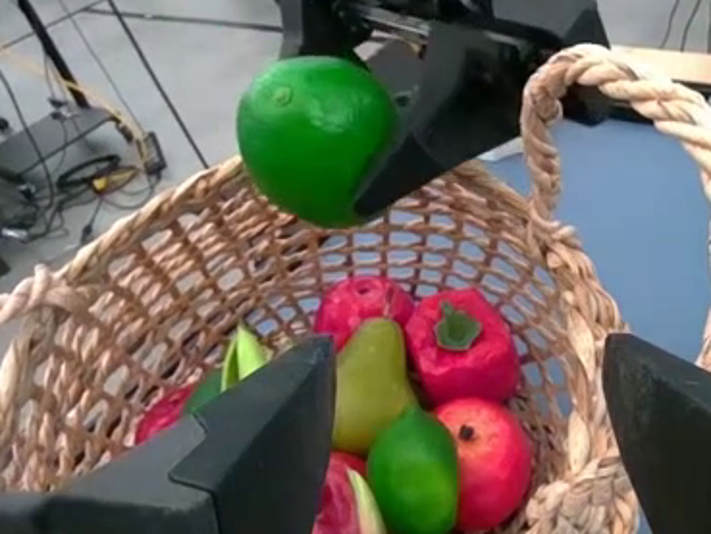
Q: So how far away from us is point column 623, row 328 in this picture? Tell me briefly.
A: Roughly 24.2 centimeters from the viewpoint.
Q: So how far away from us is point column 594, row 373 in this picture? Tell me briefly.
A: Roughly 21.2 centimeters from the viewpoint.
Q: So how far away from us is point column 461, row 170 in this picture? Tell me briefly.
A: Roughly 27.8 centimeters from the viewpoint.
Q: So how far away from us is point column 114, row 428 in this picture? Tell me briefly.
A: Roughly 38.9 centimeters from the viewpoint.
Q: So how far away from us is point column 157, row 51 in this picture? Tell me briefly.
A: Roughly 379.3 centimeters from the viewpoint.
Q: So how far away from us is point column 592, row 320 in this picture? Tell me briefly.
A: Roughly 22.7 centimeters from the viewpoint.
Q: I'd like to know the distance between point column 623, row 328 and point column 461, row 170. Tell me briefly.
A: Best guess: 9.8 centimeters.
